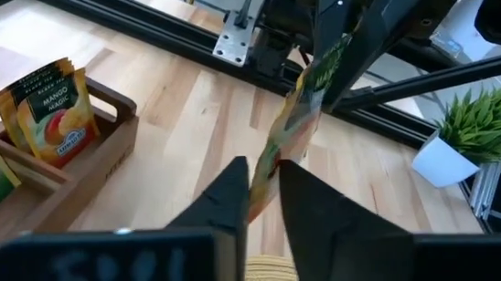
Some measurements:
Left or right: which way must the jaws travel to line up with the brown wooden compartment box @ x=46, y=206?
left

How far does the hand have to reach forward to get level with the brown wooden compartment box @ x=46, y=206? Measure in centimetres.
roughly 6.8 cm

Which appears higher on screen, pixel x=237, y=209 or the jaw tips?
the jaw tips

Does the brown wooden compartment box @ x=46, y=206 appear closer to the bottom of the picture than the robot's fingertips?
yes

